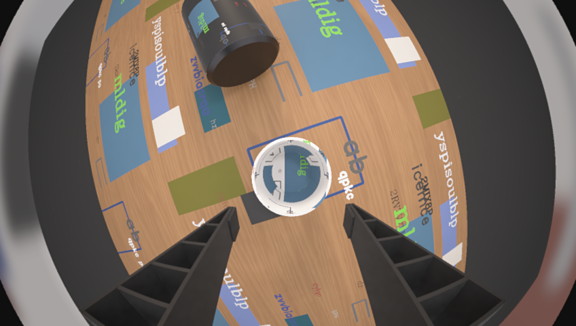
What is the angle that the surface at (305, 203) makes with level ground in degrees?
84

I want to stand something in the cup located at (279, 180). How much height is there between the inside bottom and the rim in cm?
5.0

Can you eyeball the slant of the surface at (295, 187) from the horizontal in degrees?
0

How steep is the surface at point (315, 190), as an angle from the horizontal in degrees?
80

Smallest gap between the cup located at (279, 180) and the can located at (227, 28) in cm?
7.7

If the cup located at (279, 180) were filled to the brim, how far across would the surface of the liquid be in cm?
5.7

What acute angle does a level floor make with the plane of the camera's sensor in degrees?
2

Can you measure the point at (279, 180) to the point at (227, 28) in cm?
15.2

